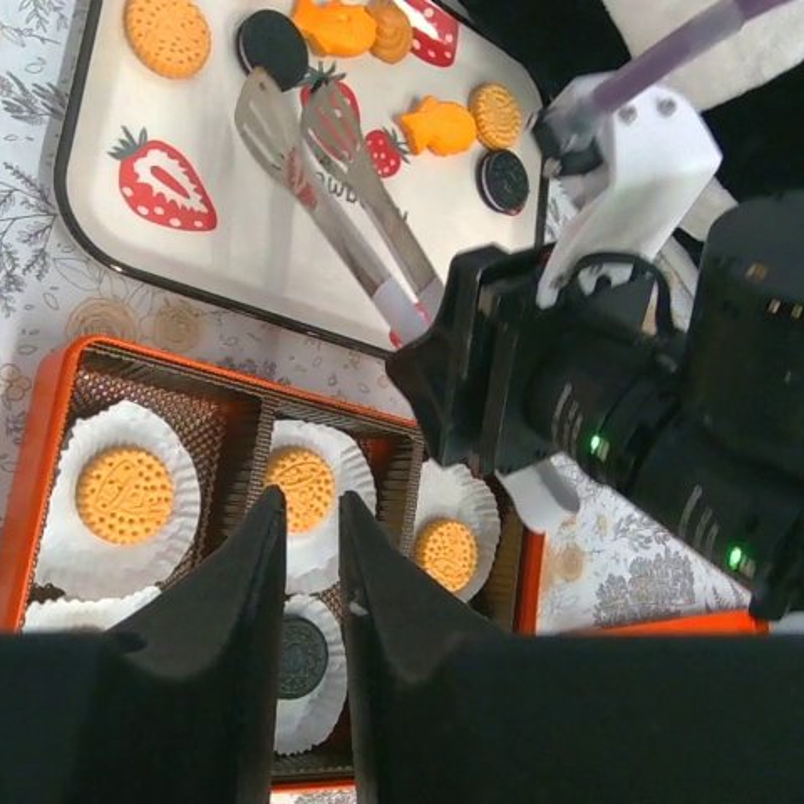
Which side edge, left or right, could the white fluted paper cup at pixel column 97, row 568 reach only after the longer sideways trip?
right
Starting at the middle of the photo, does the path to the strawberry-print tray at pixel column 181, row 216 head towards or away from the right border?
away from
